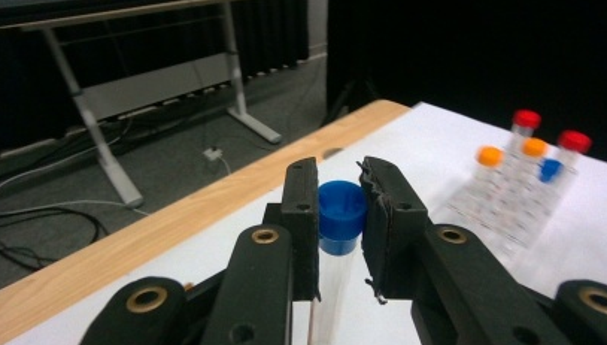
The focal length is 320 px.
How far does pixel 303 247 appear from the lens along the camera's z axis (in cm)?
7.6

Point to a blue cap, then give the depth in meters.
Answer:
(340, 209), 0.089 meters

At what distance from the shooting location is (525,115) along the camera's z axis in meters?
0.347

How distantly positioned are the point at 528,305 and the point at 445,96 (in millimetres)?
1252

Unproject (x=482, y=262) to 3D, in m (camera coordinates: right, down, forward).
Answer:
(0.034, 0.017, 0.060)

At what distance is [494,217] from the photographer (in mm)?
305

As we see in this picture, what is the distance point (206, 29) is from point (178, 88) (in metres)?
0.534

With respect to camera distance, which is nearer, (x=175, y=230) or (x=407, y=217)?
(x=407, y=217)

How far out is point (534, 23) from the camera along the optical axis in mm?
828

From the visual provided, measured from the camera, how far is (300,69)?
2638mm

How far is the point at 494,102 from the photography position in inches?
39.09

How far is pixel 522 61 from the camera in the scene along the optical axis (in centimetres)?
88.0

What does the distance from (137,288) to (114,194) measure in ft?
5.255

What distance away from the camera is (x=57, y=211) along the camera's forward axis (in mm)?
1367

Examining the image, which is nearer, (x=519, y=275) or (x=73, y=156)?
(x=519, y=275)

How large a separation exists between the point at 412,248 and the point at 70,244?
4.853ft

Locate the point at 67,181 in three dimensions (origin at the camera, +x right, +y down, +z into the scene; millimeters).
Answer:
(-1106, 42, 1527)

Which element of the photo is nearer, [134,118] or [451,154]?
[451,154]
